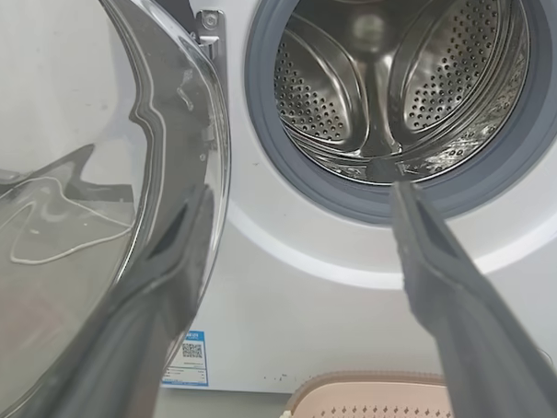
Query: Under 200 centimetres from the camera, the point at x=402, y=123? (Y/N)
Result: Y
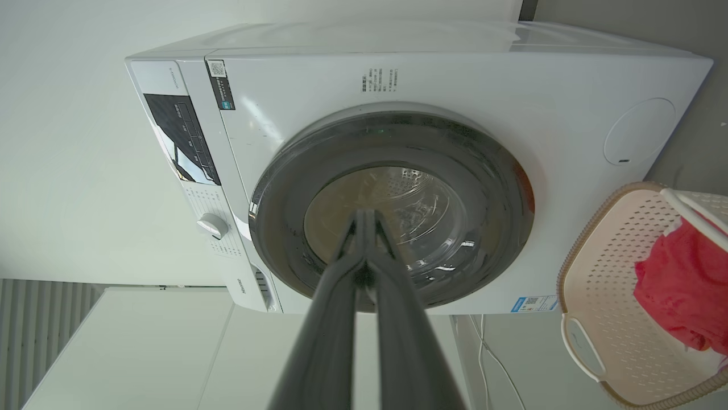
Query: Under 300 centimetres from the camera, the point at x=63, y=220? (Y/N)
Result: Y
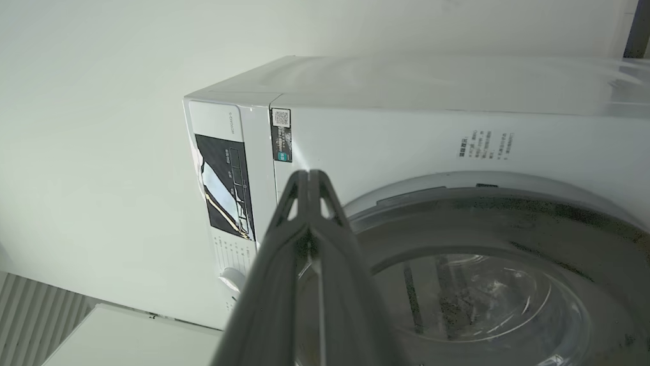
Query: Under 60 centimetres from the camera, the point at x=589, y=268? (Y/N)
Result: Y
